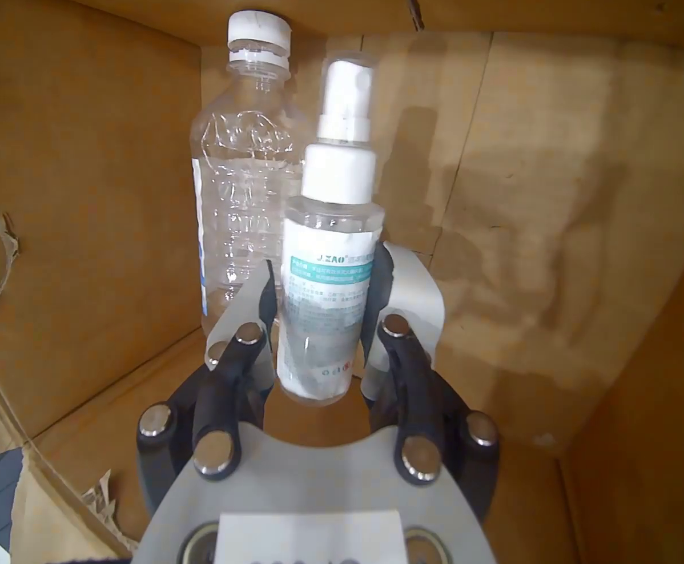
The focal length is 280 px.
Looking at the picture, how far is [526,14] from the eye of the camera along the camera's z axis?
9.7cm

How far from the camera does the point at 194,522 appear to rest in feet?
0.158

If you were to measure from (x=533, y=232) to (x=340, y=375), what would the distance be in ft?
0.377

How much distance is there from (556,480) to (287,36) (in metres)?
0.291

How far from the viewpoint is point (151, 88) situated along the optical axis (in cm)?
15.3

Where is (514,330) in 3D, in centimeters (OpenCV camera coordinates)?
(9.4, 2.6, 15.3)

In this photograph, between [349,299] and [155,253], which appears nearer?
[349,299]

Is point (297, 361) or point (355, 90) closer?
point (355, 90)

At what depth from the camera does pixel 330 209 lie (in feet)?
0.302

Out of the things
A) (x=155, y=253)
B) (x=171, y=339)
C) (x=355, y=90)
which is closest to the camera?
(x=355, y=90)

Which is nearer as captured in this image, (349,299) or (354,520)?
(354,520)

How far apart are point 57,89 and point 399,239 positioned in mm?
193

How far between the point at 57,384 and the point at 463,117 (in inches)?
10.73

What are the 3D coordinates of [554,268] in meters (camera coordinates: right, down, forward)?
(0.103, -0.006, 0.134)

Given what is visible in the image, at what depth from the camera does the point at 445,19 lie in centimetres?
10.9

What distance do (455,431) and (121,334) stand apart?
218 mm

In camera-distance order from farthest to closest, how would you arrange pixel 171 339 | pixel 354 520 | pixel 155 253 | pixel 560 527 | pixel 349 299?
pixel 171 339 → pixel 155 253 → pixel 560 527 → pixel 349 299 → pixel 354 520

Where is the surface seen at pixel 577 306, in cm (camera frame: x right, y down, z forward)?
(11.6, 1.2, 13.6)

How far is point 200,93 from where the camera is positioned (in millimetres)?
183

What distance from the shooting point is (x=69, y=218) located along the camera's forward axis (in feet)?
0.447

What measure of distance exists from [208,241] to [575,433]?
0.795 feet

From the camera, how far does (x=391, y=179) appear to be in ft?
0.490

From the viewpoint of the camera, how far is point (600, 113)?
106 millimetres
